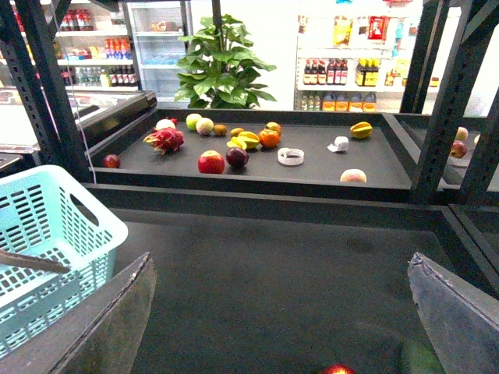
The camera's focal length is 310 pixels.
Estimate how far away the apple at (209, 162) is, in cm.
106.1
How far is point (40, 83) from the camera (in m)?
0.815
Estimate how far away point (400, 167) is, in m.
1.114
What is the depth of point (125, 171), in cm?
100.4
